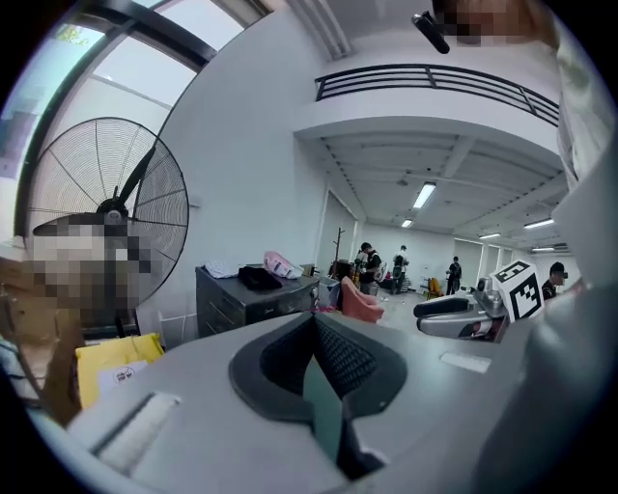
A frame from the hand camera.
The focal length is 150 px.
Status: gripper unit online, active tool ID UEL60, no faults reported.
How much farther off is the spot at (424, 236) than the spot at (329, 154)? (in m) 2.32 m
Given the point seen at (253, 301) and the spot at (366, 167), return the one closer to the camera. The point seen at (253, 301)
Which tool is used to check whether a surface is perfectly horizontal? A spirit level
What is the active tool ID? UEL60
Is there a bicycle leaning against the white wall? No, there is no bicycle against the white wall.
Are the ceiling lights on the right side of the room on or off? They are on.
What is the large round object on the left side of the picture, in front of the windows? It is a large fan with a wire cage and dark blades.
